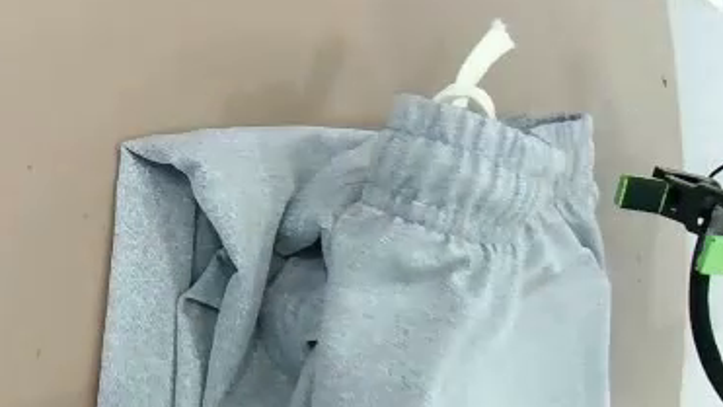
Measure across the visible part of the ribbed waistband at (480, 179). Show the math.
Physical size: about 4.0 cm
Endpoints: (474, 238), (488, 118)
Size in pixels = sqrt((488 - 474)^2 + (238 - 118)^2) = 121 px
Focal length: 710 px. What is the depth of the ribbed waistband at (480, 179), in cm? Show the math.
Depth = focal length * physical size / size in pixels = 710 * 4.0 / 121 = 23.5 cm
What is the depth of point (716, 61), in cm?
132.5
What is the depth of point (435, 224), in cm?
22.3
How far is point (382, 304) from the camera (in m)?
0.223
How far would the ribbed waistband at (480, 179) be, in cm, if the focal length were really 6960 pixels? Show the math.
Depth = focal length * physical size / size in pixels = 6960 * 4.0 / 121 = 230.1 cm
